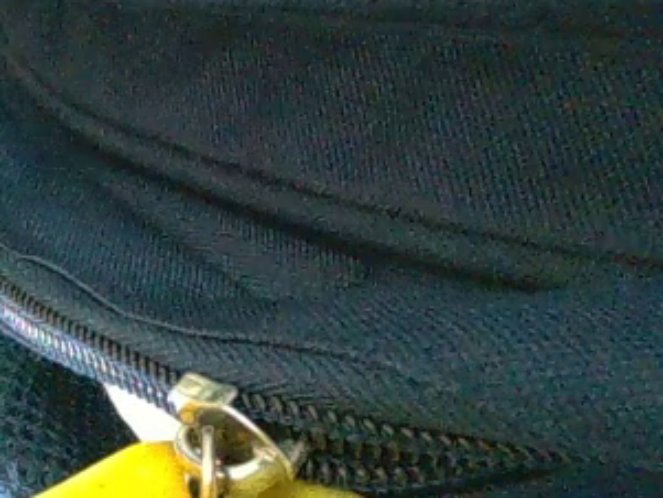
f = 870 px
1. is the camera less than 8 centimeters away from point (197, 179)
No.
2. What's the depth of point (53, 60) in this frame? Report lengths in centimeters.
~14.4 centimeters.
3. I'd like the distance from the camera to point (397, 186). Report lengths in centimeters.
~11.5 centimeters.
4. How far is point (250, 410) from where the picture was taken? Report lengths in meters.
~0.089 meters.
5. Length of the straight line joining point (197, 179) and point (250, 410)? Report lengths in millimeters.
~48 millimeters.
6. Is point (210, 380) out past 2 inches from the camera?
Yes.
